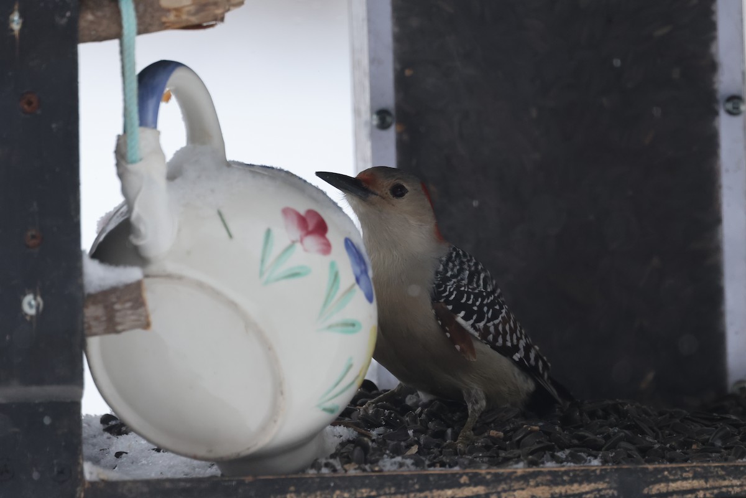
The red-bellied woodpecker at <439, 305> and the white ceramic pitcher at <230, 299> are 24.3 cm apart.
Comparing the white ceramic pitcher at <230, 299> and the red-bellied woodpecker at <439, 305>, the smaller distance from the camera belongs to the white ceramic pitcher.
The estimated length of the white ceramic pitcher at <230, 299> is 19.0 cm.
